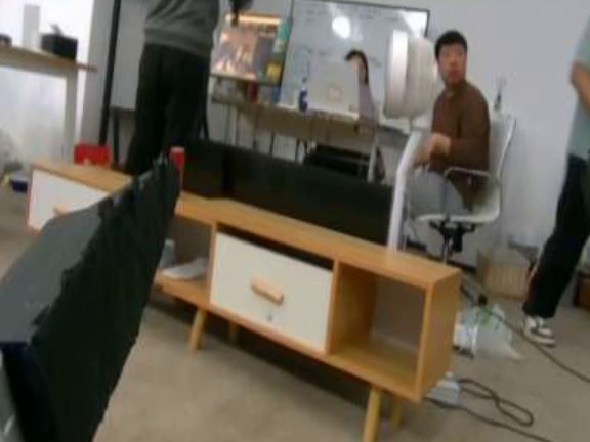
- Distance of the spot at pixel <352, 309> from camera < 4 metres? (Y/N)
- Y
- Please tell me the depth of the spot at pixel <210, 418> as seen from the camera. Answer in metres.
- 1.40 metres
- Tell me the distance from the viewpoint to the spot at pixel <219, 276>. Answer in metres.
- 1.70 metres
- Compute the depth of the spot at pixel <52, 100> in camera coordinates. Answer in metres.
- 3.92 metres
